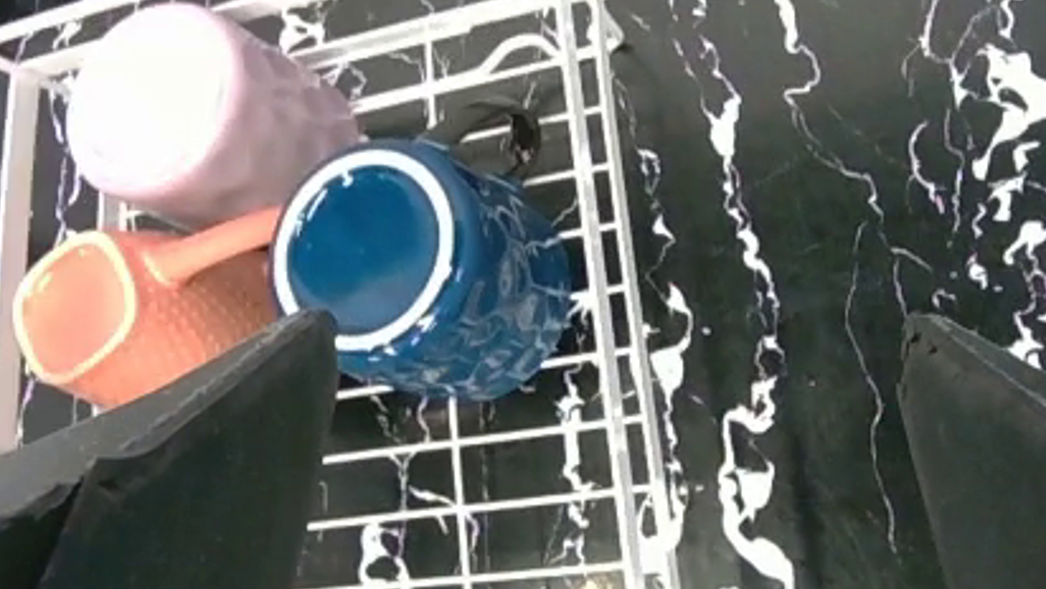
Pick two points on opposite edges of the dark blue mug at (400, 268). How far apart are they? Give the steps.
Physical size ≈ 10.8 cm
Edges: (279, 295), (556, 234)
Apparent size = √((556 − 279)² + (295 − 234)²) = 284 px
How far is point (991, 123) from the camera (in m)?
0.415
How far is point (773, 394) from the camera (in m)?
0.415
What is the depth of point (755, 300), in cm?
42.7
